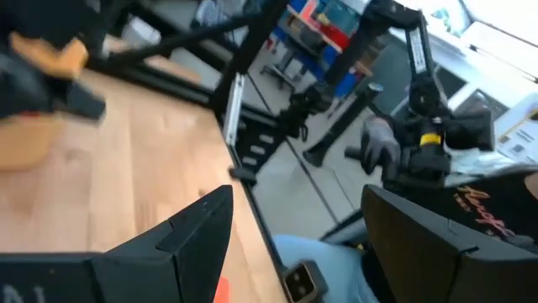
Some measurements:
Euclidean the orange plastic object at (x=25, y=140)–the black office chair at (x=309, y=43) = 429.4 cm
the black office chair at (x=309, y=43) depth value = 413.8 cm
